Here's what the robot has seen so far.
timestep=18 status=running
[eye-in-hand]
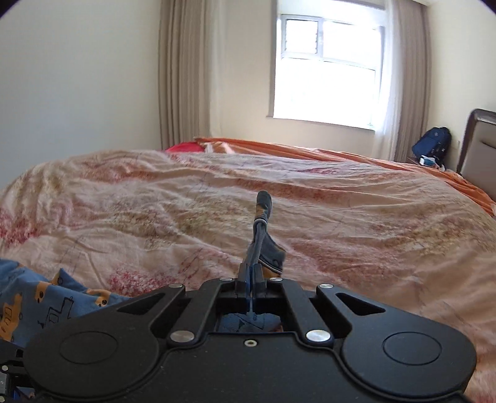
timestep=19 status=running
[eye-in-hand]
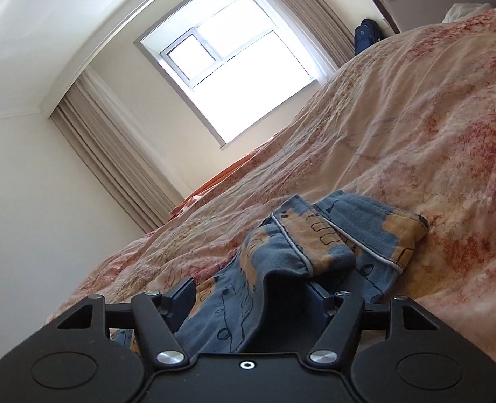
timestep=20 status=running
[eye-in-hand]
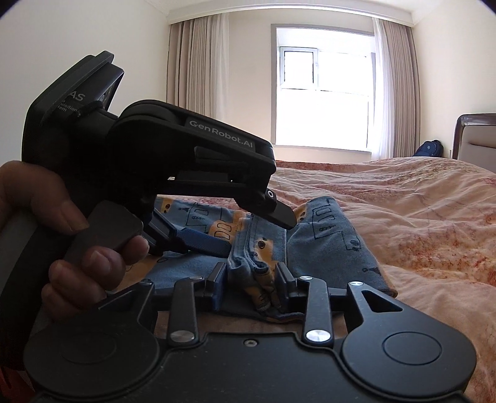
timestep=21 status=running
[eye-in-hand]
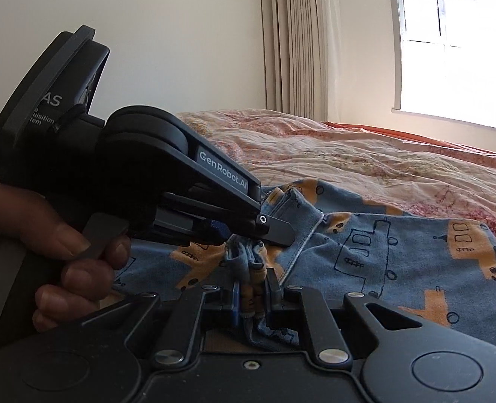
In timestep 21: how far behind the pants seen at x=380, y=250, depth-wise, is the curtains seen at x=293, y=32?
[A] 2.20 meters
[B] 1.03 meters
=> [A]
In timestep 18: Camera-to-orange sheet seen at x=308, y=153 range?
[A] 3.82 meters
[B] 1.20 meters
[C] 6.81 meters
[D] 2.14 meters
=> [B]
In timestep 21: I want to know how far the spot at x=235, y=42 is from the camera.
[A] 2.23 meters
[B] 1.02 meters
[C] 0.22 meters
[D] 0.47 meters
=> [A]
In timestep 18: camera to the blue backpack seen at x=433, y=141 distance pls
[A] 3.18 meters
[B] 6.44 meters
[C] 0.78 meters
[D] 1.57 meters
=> [D]
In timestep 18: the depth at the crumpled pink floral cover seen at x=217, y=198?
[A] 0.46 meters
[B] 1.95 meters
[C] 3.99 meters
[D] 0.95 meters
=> [A]
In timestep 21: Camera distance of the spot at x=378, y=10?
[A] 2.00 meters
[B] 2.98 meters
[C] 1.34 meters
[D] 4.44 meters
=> [A]
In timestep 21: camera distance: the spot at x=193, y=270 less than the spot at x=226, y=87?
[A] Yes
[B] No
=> [A]
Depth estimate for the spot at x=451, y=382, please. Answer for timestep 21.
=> 0.04 meters.
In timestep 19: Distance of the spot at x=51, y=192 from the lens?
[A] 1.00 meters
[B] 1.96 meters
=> [B]
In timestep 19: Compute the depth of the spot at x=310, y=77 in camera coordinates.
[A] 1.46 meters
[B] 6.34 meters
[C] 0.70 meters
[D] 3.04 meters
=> [D]
